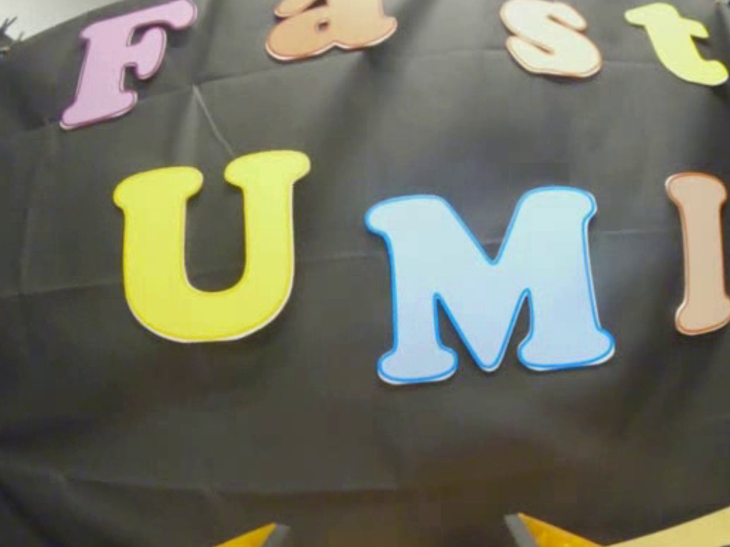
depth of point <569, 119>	71.2 cm.
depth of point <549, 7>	73.1 cm.
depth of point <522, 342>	66.0 cm.
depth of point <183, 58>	74.4 cm.
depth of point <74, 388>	65.9 cm.
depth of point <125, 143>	72.6 cm.
